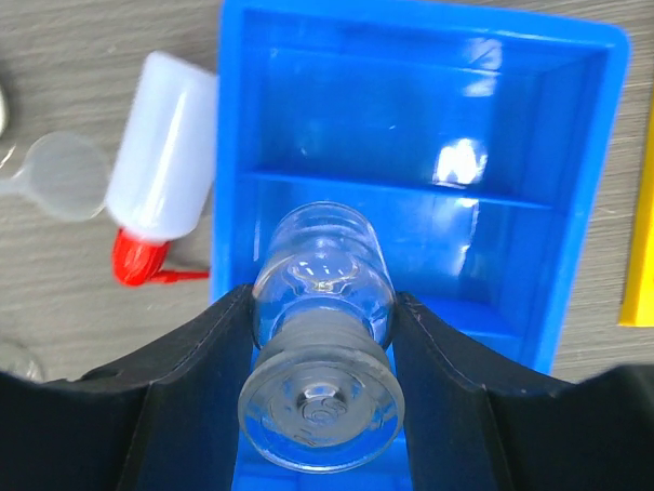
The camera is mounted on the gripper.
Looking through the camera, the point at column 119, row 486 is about 6.0cm away.
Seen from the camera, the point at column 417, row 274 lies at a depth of 31.3cm.
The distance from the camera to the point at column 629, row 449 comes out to 3.7cm.
